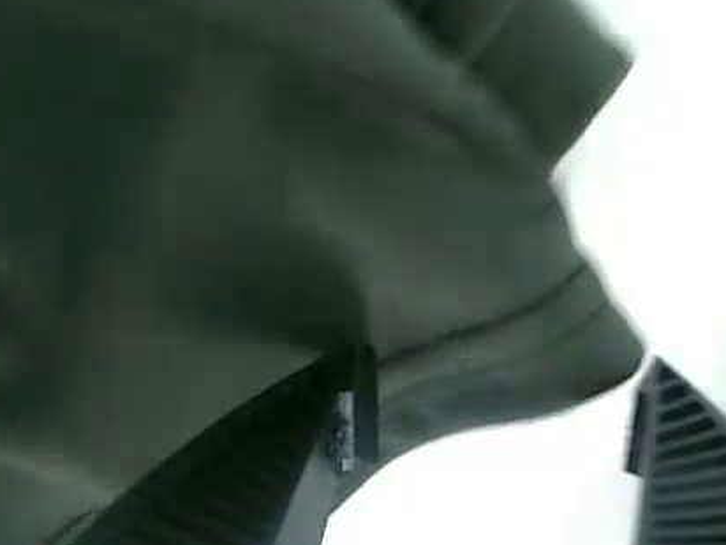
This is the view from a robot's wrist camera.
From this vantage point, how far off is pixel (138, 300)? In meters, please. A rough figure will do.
0.14m
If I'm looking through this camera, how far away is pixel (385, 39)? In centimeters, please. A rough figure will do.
11cm
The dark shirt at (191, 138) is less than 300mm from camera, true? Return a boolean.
true
